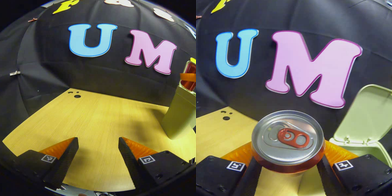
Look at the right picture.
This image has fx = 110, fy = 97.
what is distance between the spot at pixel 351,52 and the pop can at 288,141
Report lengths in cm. Roughly 38.3 centimetres in a straight line.
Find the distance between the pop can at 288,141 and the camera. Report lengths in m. Depth: 0.077 metres.
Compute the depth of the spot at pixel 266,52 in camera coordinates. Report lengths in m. I'd say 0.397 metres.
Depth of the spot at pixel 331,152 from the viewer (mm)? 98 millimetres.
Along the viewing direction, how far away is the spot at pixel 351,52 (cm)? The spot at pixel 351,52 sits about 30.7 centimetres away.
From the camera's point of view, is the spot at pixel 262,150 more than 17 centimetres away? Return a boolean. false
